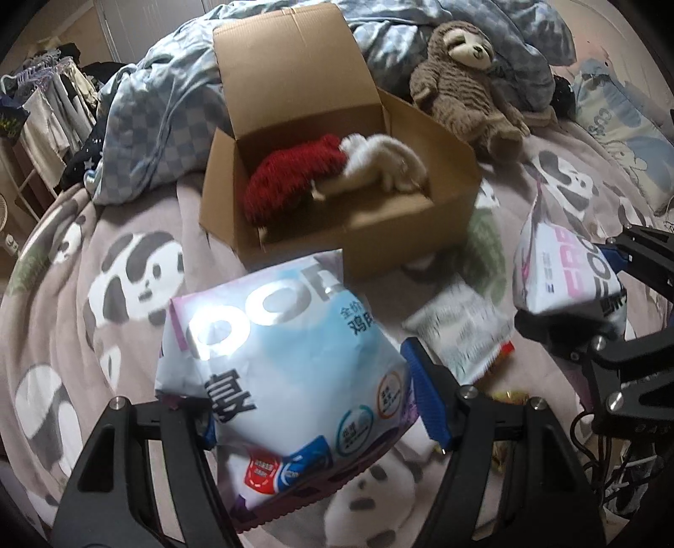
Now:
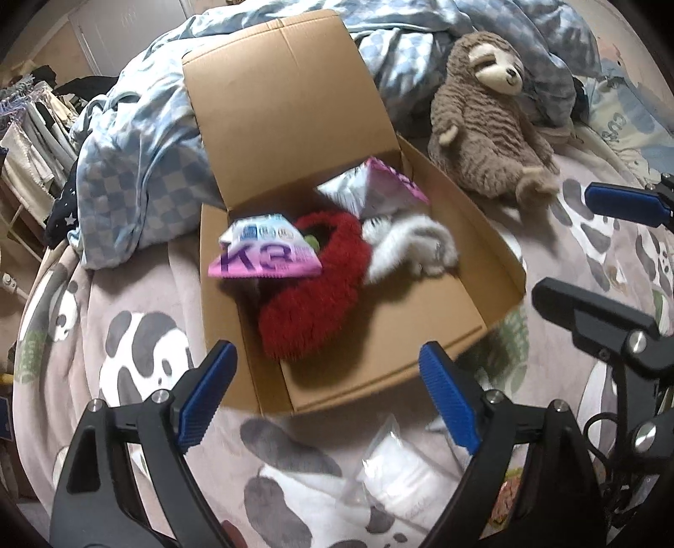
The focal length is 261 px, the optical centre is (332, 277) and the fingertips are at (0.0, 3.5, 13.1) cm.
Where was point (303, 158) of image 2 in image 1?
[301, 102]
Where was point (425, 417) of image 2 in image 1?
[399, 314]
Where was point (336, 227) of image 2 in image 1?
[319, 140]
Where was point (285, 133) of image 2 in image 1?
[289, 84]
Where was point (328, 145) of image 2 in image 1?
[322, 95]
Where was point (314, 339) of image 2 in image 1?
[283, 191]
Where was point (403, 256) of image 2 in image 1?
[374, 160]
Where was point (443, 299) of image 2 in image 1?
[410, 204]
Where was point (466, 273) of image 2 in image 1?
[432, 188]
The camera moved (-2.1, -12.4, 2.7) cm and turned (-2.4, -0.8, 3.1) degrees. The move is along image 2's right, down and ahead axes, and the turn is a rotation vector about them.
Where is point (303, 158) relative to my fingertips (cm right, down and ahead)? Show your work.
In image 1: (301, 102)
Lens distortion: too large to triangulate
Depth by eye ≈ 27.3 cm
Right of the camera ≈ -3.3 cm
Down from the camera ≈ -13.4 cm
Offset = (right, down, depth) - fingertips = (-3.3, -13.4, 27.3) - (0.0, 3.5, 13.1) = (-3.3, -16.9, 14.2) cm
Would the fingertips close on that exact spot? no
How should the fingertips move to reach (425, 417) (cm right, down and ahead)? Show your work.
In image 1: (399, 314)
Lens distortion: too large to triangulate
Depth by eye ≈ 23.6 cm
Right of the camera ≈ 9.9 cm
Down from the camera ≈ 15.0 cm
Offset = (right, down, depth) - fingertips = (9.9, 15.0, 23.6) - (0.0, 3.5, 13.1) = (9.9, 11.5, 10.5) cm
Would the fingertips close on that exact spot? no
